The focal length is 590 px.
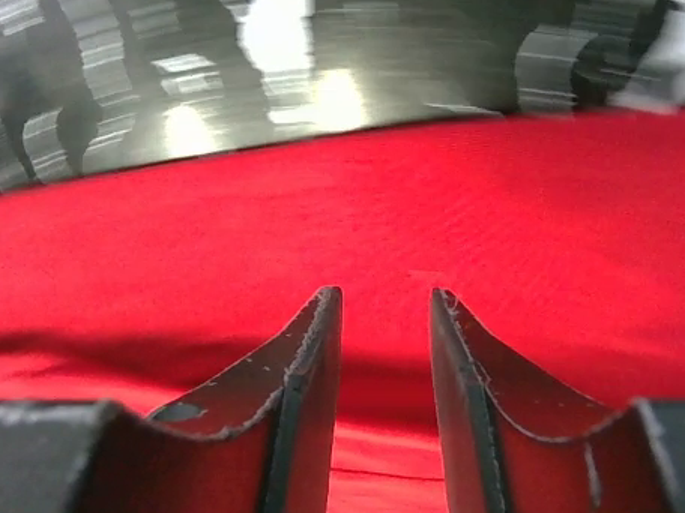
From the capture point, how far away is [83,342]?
10.67 inches

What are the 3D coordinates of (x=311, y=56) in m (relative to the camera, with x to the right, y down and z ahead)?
(-0.010, -0.063, 0.182)

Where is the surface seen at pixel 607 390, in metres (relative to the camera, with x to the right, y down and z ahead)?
(0.088, 0.045, 0.190)

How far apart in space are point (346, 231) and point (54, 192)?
0.125 m

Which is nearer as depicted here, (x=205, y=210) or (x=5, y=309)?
(x=205, y=210)

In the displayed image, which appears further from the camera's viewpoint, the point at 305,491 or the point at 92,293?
the point at 92,293

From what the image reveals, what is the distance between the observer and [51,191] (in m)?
0.244

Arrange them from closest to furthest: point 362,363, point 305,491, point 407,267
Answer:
point 305,491
point 407,267
point 362,363

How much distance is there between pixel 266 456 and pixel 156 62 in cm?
17.2

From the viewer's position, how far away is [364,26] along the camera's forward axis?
0.564ft

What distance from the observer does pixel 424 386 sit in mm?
220

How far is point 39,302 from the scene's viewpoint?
0.275m

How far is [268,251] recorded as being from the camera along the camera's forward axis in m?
0.217

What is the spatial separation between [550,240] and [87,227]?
0.591 ft

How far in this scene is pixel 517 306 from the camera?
0.626 ft

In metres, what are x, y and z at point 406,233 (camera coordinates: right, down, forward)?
(0.021, -0.008, 0.194)

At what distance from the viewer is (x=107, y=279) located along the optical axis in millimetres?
254

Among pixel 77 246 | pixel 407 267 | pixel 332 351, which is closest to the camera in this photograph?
pixel 332 351

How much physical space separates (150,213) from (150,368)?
0.242 feet

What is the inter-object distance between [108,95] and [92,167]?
1.25 inches

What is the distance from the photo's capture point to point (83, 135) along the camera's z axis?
22.8 centimetres

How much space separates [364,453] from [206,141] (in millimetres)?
135

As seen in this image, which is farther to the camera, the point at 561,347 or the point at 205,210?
the point at 205,210
